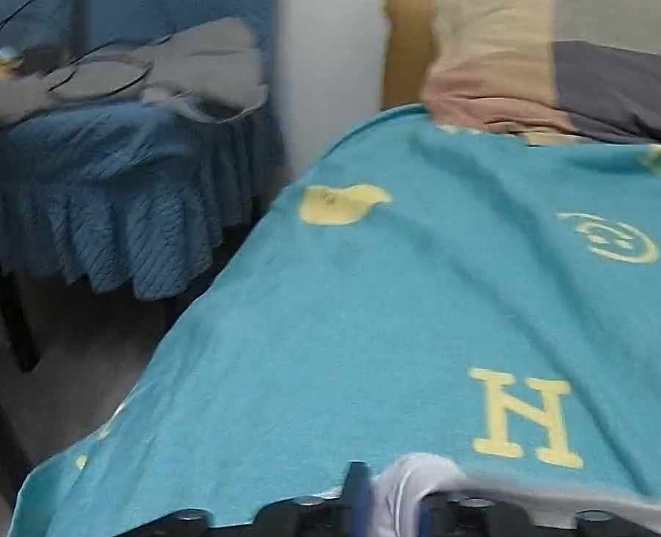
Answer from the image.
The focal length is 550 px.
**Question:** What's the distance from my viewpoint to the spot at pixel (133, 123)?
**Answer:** 52.8 cm.

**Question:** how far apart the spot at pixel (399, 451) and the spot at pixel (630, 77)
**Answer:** 47.7 cm.

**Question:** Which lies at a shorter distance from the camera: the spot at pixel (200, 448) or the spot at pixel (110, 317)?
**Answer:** The spot at pixel (200, 448).

